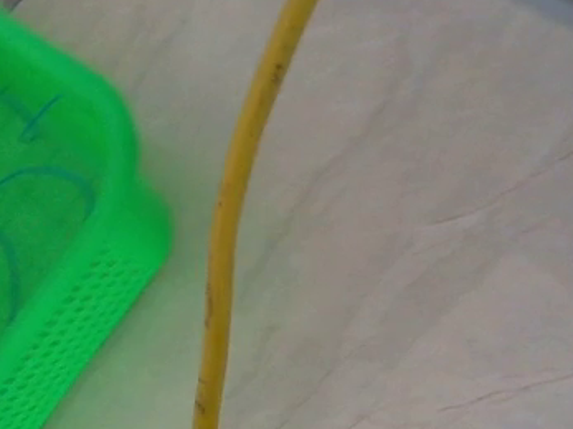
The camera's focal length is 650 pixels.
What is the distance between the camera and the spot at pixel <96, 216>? 28.1 centimetres.
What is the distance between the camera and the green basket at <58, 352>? 32.1 centimetres.
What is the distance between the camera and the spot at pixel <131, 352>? 36.2 centimetres.
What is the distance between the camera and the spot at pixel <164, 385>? 34.5 centimetres.
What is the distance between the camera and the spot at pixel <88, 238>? 27.8 centimetres.
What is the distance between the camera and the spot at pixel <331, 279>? 33.1 centimetres.
